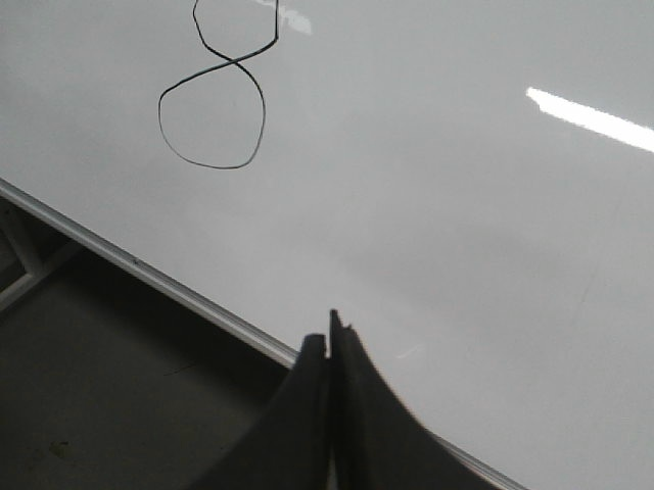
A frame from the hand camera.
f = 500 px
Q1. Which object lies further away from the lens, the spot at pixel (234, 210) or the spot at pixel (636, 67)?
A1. the spot at pixel (234, 210)

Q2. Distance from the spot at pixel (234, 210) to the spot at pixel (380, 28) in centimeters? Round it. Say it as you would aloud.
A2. nineteen centimetres

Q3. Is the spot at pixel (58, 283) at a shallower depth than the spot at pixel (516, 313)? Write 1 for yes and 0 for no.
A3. 0

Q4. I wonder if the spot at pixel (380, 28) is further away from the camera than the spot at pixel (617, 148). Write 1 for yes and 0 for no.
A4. 1

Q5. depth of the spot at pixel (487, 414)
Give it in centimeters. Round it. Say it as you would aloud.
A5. thirty-eight centimetres

